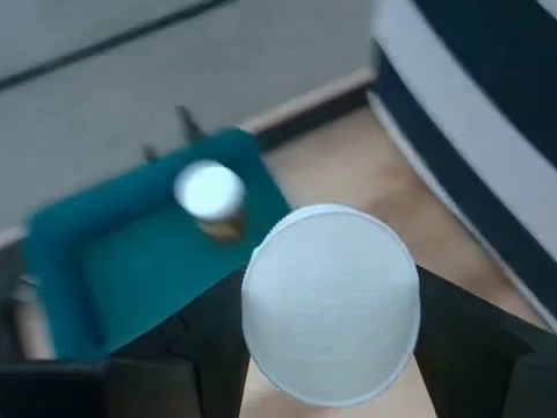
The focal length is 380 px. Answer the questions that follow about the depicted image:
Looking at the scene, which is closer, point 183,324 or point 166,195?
point 183,324

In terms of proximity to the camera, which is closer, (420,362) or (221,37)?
(420,362)

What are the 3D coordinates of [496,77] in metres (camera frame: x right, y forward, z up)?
(0.119, 0.198, 0.072)

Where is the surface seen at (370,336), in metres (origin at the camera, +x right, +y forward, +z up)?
(0.021, 0.085, -0.029)

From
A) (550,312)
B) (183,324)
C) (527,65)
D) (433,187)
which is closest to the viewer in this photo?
(183,324)

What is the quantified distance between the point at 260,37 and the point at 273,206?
4.873 feet

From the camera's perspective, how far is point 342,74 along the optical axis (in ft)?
4.961

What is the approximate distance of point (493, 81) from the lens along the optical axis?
20.1 centimetres

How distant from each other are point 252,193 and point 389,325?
0.278 m

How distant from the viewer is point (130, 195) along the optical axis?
1.066 feet

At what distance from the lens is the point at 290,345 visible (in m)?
0.086

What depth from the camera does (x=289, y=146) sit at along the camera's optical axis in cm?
38.2

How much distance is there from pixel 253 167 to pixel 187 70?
1.383m

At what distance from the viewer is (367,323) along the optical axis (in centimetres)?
8.5

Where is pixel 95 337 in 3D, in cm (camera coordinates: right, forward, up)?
(-14.2, 29.9, -10.0)

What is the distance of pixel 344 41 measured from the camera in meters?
1.598

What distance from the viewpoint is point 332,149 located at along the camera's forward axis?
1.239ft

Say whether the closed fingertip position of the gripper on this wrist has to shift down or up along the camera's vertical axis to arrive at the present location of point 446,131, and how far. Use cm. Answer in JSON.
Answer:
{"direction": "up", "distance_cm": 7.7}

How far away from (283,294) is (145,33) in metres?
1.874

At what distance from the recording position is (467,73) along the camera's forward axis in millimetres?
221

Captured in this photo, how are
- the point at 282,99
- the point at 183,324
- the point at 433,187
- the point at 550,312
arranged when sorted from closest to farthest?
1. the point at 183,324
2. the point at 550,312
3. the point at 433,187
4. the point at 282,99

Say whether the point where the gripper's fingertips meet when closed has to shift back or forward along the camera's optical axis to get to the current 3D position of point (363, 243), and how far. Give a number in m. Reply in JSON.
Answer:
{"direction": "back", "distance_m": 0.022}

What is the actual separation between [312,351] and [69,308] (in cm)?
26.1

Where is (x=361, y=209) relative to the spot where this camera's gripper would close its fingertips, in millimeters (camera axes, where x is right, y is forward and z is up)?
(62, 239, 20)

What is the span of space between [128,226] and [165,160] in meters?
0.082

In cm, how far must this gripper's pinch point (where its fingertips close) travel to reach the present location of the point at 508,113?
16.3

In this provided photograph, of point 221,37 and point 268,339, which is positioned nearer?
point 268,339
